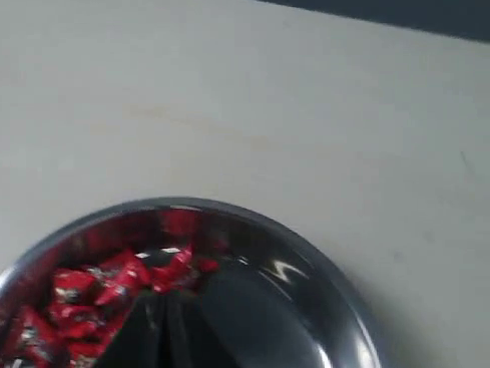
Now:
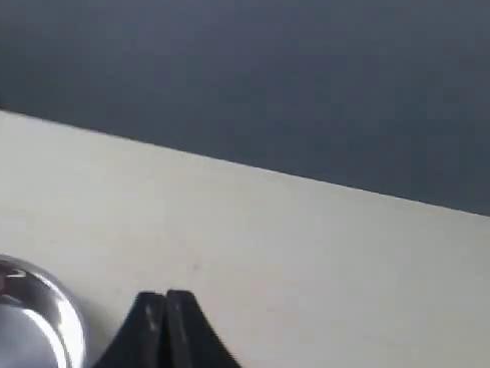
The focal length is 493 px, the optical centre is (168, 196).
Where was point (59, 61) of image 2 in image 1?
out of view
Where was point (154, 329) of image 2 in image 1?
on the gripper
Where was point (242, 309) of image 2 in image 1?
out of view
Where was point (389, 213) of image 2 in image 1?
out of view
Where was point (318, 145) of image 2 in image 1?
out of view
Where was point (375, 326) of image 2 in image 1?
out of view
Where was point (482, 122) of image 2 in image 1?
out of view
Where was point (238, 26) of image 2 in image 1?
out of view
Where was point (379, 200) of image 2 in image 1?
out of view
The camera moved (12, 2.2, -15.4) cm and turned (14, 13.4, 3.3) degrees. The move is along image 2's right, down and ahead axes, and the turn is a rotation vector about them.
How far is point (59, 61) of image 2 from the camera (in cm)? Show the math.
In image 1: out of view, so can't triangulate
Estimated depth ≈ 95.8 cm
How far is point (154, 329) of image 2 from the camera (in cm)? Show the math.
In image 1: it moves with the camera, so can't triangulate
Estimated depth ≈ 9.5 cm
